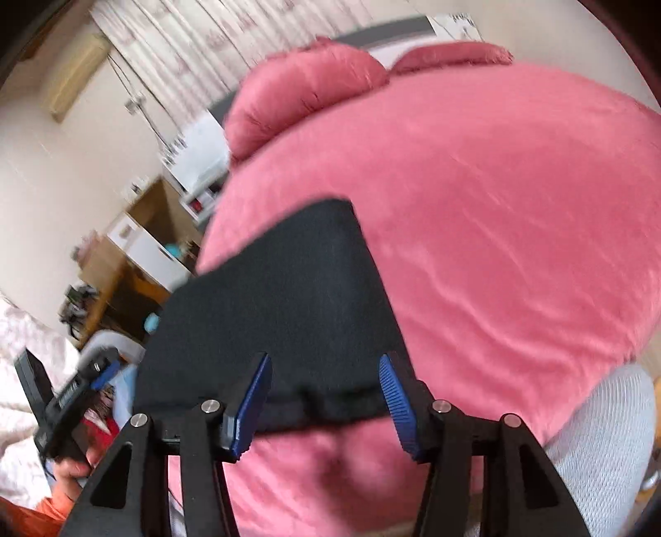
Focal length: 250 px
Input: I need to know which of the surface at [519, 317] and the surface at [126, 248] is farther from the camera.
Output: surface at [126, 248]
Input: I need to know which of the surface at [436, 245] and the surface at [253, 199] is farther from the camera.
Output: surface at [253, 199]
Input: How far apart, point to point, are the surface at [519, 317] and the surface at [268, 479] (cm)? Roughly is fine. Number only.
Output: 28
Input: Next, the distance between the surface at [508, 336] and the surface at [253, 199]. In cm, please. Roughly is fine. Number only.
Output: 66
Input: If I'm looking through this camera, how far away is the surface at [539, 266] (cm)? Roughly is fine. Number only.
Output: 19
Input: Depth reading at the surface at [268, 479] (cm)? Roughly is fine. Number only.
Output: 19
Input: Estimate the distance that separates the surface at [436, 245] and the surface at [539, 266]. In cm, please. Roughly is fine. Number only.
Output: 12
